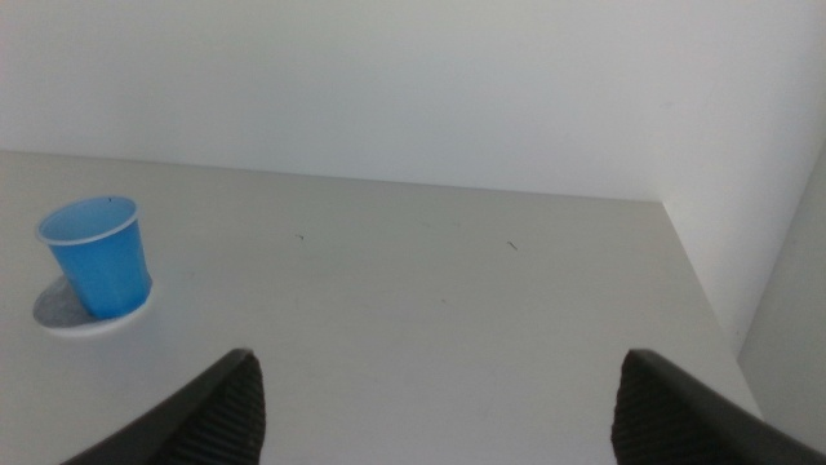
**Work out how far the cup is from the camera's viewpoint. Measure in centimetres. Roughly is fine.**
45 cm

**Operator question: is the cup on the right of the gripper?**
Nope

